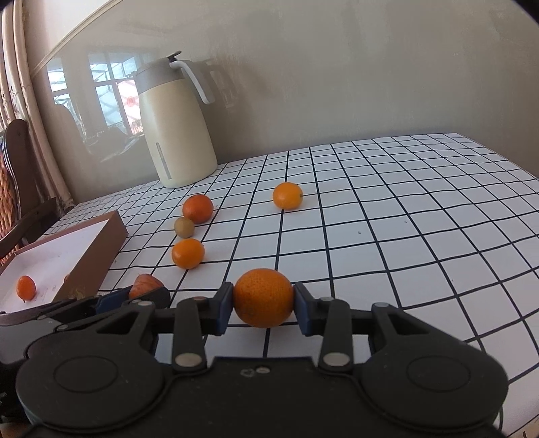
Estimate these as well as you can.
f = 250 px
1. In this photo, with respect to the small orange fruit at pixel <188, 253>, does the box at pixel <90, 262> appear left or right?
left
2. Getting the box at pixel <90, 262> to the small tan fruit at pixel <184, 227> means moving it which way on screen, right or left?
right
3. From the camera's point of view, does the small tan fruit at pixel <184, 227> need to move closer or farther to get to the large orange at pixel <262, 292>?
closer
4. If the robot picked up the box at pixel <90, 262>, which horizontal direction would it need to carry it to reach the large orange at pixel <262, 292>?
right
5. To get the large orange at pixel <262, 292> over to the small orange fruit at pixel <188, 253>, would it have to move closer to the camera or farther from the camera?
farther
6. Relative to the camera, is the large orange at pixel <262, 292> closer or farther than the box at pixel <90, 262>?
closer
